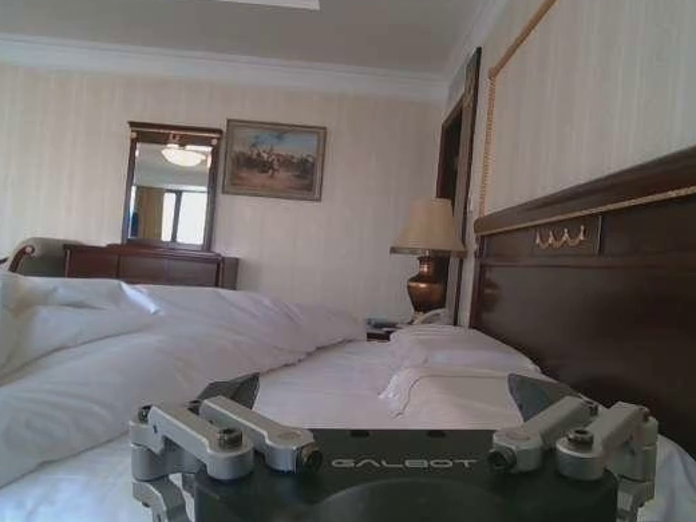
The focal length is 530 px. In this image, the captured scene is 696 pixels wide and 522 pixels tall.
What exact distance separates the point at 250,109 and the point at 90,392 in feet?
11.984

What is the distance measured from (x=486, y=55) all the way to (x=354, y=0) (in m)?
0.882

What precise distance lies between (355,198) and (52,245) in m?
2.220

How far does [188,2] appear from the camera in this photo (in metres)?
3.355

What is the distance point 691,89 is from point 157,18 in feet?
11.575

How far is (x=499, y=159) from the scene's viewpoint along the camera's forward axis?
2437mm

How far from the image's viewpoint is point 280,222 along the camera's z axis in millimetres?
4243

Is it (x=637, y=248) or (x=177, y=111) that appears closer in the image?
(x=637, y=248)

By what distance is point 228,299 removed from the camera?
4.812 feet

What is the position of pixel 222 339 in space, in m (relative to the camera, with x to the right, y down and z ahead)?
(-0.314, 0.197, 1.323)

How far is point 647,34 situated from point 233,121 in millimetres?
3461

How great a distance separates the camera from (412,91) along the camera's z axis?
424.0 cm

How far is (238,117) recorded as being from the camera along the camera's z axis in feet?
13.904

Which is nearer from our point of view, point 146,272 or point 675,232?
point 675,232

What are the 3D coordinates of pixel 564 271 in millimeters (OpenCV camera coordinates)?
(625, 30, 1499)

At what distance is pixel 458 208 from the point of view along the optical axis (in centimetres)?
322.6

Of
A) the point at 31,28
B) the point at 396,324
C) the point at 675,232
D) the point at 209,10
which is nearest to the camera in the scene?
the point at 675,232

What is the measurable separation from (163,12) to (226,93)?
81.2 centimetres

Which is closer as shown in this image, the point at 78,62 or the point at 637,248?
the point at 637,248

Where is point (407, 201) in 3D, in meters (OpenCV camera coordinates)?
(0.481, -0.479, 4.231)

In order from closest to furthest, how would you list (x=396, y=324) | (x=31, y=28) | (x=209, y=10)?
(x=396, y=324) → (x=209, y=10) → (x=31, y=28)

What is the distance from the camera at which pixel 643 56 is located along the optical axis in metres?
1.236

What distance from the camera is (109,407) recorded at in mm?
920
